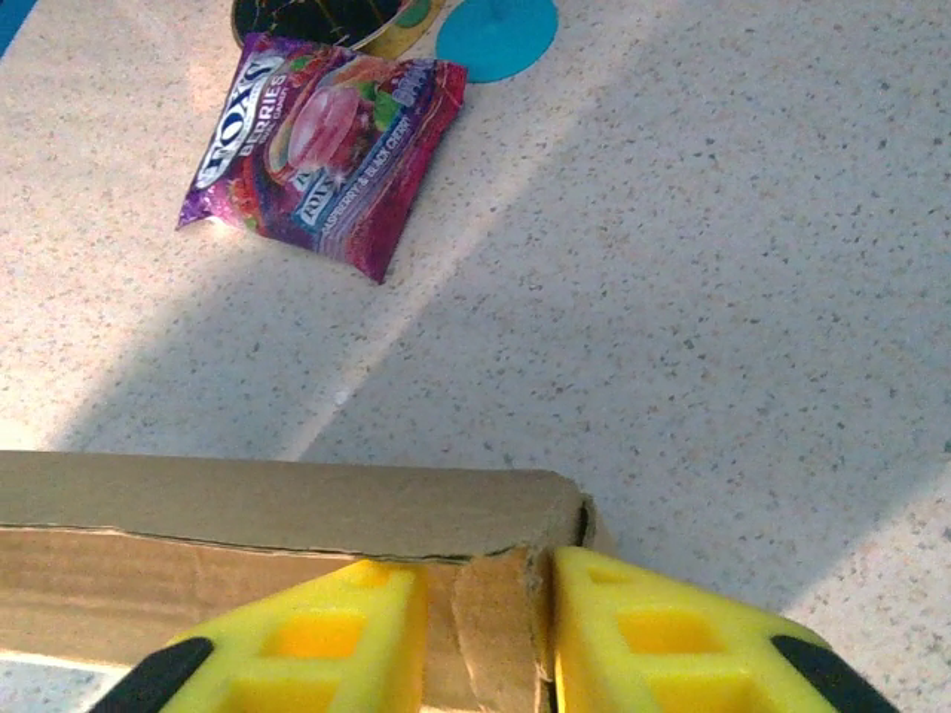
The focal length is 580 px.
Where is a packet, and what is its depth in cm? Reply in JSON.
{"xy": [329, 132], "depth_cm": 30.0}
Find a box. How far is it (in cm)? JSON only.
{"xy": [91, 575], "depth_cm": 10.3}
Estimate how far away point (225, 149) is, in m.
0.336
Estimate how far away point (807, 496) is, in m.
0.218
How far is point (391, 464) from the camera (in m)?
0.271
